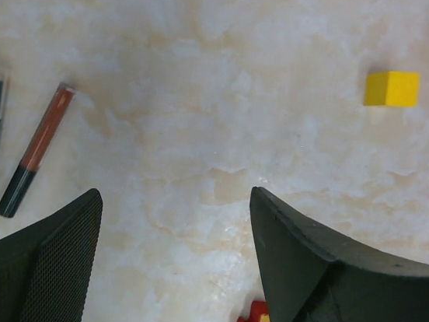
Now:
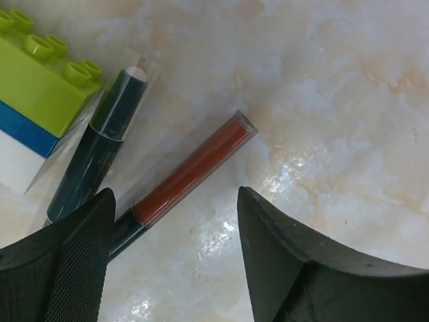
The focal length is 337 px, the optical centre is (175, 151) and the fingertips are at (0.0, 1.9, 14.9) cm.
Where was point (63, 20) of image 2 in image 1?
out of view
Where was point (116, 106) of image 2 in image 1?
out of view
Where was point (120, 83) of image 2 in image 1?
out of view
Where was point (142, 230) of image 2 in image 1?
[29, 175]
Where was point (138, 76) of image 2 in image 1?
out of view
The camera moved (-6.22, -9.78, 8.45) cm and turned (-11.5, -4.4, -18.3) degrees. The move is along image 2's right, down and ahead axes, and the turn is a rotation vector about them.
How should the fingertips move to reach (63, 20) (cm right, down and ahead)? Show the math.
In image 1: out of view, so can't triangulate
Estimated depth ≈ 13.6 cm
Right of the camera = (x − centre x) × depth ÷ focal length = (63 − 175) × 13.6 ÷ 337 = -4.5 cm
Down from the camera = (y − centre y) × depth ÷ focal length = (20 − 151) × 13.6 ÷ 337 = -5.3 cm
Offset = (right, down, depth) − fingertips = (-4.5, -5.3, 13.6) − (0.0, 1.9, 14.9) = (-4.5, -7.2, -1.3) cm
Between the fingers? no
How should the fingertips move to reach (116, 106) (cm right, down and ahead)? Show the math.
In image 1: out of view, so can't triangulate
Estimated depth ≈ 13.4 cm
Right of the camera = (x − centre x) × depth ÷ focal length = (116 − 175) × 13.4 ÷ 337 = -2.3 cm
Down from the camera = (y − centre y) × depth ÷ focal length = (106 − 151) × 13.4 ÷ 337 = -1.8 cm
Offset = (right, down, depth) − fingertips = (-2.3, -1.8, 13.4) − (0.0, 1.9, 14.9) = (-2.3, -3.7, -1.5) cm
Between the fingers? no
